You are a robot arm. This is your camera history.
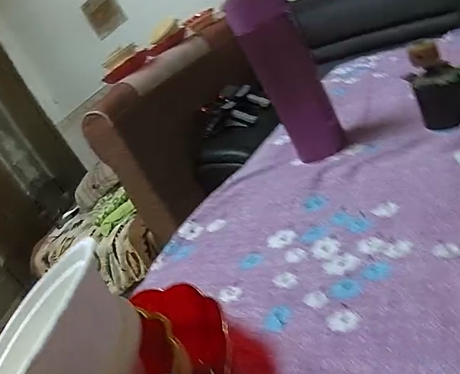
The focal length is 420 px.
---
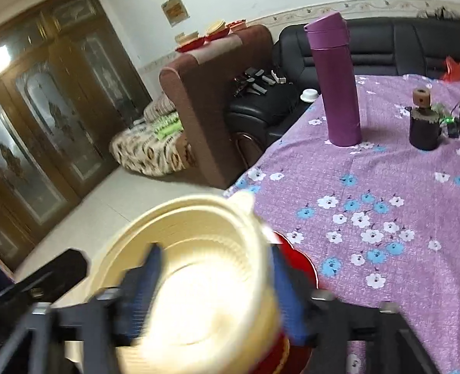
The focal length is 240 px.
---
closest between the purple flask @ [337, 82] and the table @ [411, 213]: table
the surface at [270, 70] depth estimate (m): 1.6
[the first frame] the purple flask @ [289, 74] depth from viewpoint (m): 0.4
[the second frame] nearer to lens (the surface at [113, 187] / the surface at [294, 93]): surface at [294, 93]
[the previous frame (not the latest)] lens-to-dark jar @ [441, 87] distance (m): 0.4
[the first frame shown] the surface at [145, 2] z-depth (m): 2.2
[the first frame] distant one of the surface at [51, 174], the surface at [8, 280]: surface at [51, 174]
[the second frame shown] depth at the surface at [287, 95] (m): 1.4
